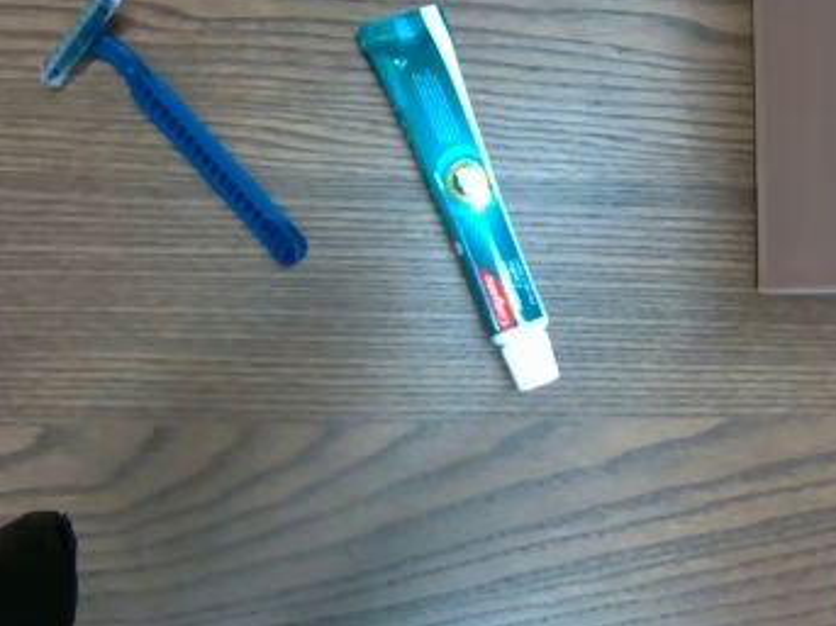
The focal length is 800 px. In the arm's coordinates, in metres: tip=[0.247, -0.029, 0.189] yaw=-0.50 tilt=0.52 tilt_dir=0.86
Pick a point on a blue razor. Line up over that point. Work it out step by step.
Blue razor: at (88, 40)
Going straight down, the gripper lands at: (399, 393)
Error right in the picture ≈ -0.109 m
Error up in the picture ≈ 0.123 m
Picture right, in the arm's axes = (cos(yaw), sin(yaw)) = (cos(-0.50), sin(-0.50)) = (0.878, -0.479)
Picture up, in the arm's axes = (-sin(yaw), cos(yaw)) = (0.479, 0.878)
Move = error right × picture right + error up × picture up = -0.109 × (0.878, -0.479) + 0.123 × (0.479, 0.878) = (-0.037, 0.160) m
Target = tip + move = (0.247, -0.029) + (-0.037, 0.160) = (0.210, 0.131) m
Length of the move = √((-0.037)² + 0.160²) = 0.164 m
Already lined up (within 0.02 m)? 0.164 ≥ 0.02, so no
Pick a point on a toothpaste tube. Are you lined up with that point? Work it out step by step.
Toothpaste tube: at (408, 47)
Going straight down, the gripper lands at: (399, 393)
Error right in the picture ≈ 0.001 m
Error up in the picture ≈ 0.126 m
Picture right, in the arm's axes = (cos(yaw), sin(yaw)) = (cos(-0.50), sin(-0.50)) = (0.878, -0.479)
Picture up, in the arm's axes = (-sin(yaw), cos(yaw)) = (0.479, 0.878)
Move = error right × picture right + error up × picture up = 0.001 × (0.878, -0.479) + 0.126 × (0.479, 0.878) = (0.061, 0.110) m
Target = tip + move = (0.247, -0.029) + (0.061, 0.110) = (0.308, 0.081) m
Length of the move = √(0.061² + 0.110²) = 0.126 m
Lined up (within 0.02 m)? 0.126 ≥ 0.02, so no
